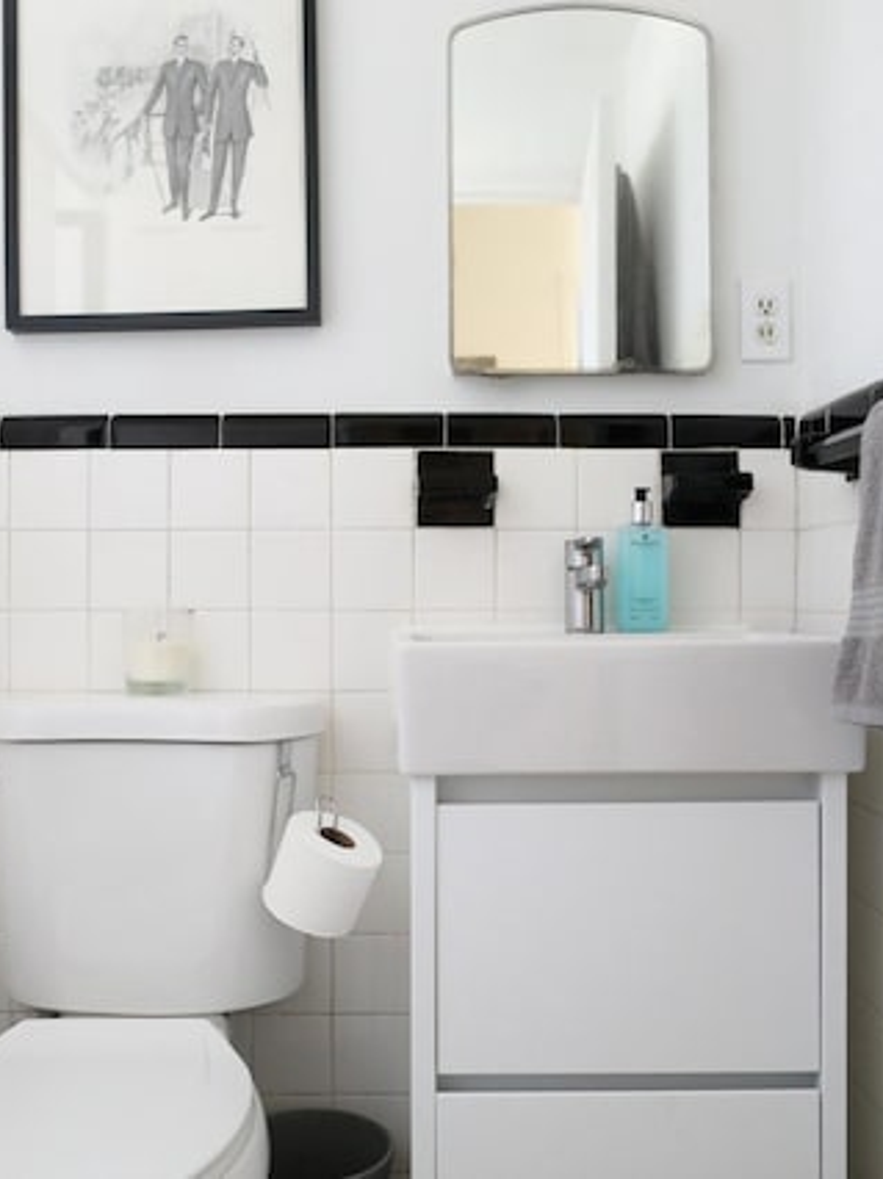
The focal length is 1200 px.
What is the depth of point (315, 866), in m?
1.458
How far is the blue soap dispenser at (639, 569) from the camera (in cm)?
170.2
